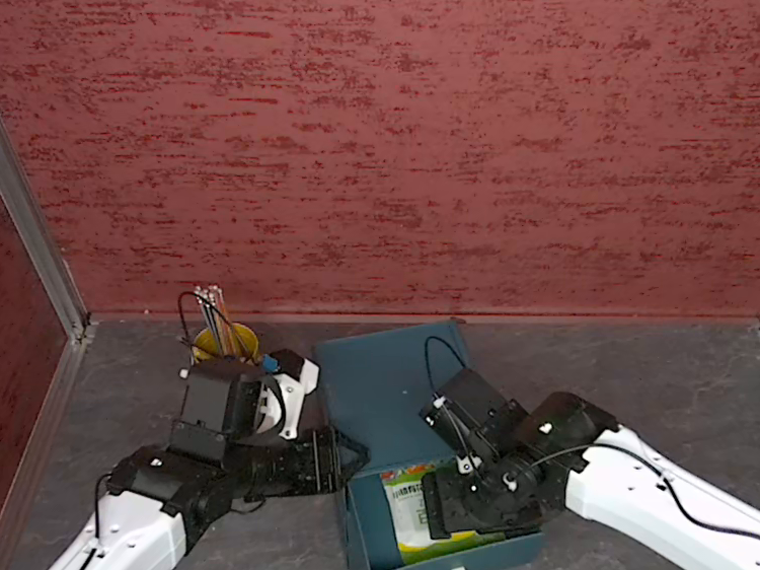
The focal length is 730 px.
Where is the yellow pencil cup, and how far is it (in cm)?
(237, 339), 107.9 cm
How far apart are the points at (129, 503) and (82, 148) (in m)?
0.677
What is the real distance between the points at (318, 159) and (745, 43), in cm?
56.5
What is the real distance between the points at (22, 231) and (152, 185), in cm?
21.3
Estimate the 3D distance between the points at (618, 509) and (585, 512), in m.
0.027
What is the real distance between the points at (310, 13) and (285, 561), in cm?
68.1
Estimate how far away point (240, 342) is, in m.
1.090
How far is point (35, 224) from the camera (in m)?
1.097
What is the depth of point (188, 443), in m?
0.628
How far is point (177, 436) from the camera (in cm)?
62.9
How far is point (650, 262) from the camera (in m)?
1.184
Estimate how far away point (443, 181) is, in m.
1.057
